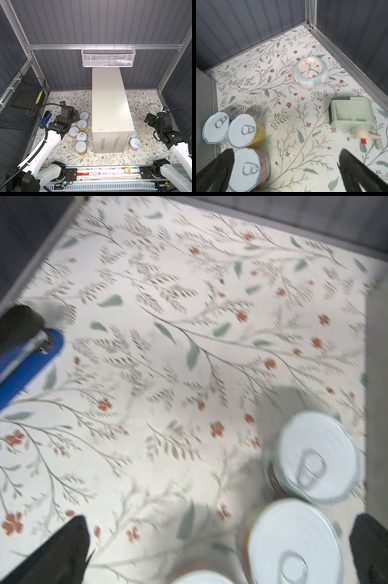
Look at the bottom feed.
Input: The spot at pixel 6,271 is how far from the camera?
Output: Around 40.9 cm.
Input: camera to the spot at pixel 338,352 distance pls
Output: Around 34.0 cm.
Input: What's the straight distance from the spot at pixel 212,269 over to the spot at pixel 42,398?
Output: It comes to 27.0 cm.
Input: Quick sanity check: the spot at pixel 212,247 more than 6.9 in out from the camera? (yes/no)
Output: Yes
